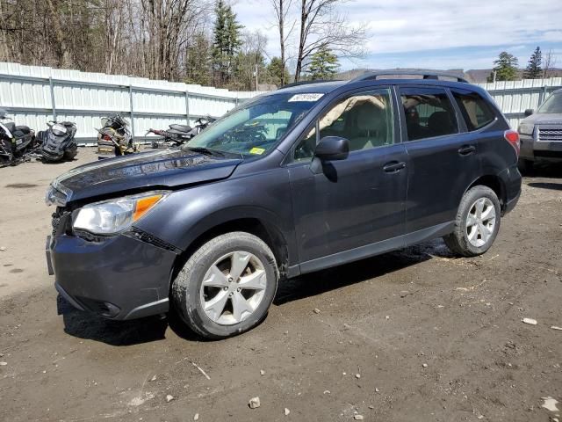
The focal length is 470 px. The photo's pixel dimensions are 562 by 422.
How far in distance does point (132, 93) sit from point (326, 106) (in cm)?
1318

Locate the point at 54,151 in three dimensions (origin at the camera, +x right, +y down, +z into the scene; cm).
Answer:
(-559, -146, 1162)

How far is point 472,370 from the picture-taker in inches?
120

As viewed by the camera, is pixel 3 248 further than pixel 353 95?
Yes

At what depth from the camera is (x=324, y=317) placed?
3873mm

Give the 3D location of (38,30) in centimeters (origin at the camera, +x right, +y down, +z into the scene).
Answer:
(-1385, -1029, 2692)

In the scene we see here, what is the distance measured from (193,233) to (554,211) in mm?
6704

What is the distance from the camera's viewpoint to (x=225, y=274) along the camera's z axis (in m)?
3.43

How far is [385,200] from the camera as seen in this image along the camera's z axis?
4.15 m

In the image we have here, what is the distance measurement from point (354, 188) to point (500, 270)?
2091mm

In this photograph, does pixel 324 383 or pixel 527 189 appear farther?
pixel 527 189

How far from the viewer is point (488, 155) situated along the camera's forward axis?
16.5 ft

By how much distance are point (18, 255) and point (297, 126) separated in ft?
13.1

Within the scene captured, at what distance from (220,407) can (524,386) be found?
1.83 metres

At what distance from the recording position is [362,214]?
13.2ft

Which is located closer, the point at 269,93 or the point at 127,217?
the point at 127,217

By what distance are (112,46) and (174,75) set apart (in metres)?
4.58

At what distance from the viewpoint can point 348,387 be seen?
9.53 ft

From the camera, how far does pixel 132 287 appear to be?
10.1 ft

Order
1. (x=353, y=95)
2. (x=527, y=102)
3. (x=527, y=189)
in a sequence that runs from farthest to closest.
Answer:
(x=527, y=102)
(x=527, y=189)
(x=353, y=95)

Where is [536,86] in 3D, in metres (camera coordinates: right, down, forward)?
(8.64, -4.21, 15.99)

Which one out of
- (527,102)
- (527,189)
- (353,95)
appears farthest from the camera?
(527,102)

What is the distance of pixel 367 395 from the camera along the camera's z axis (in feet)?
9.27
